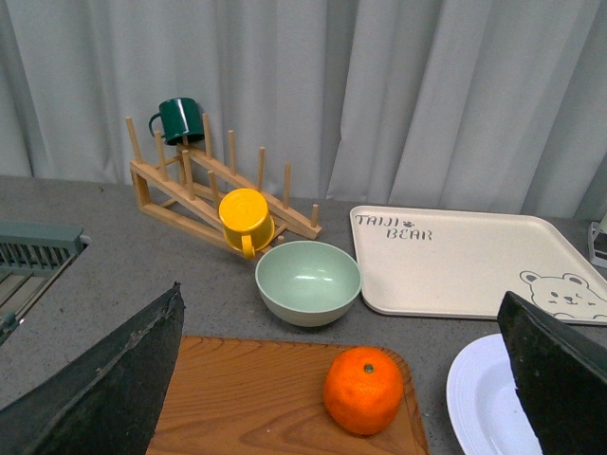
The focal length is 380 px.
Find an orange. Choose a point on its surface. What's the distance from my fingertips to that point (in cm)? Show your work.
Where the fingertips would meet: at (341, 302), depth ≈ 10.2 cm
Orange: at (362, 389), depth ≈ 32.8 cm
Forward = object depth − fingertip depth = 32.8 − 10.2 = 22.6 cm
Right of the fingertips ≈ 4.2 cm
Down from the fingertips ≈ 11.7 cm
Distance = √(forward² + right² + down²) = √(22.6² + 4.2² + 11.7²) = 25.8 cm
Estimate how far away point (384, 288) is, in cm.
54.5
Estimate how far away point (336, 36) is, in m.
0.611
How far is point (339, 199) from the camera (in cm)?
76.7
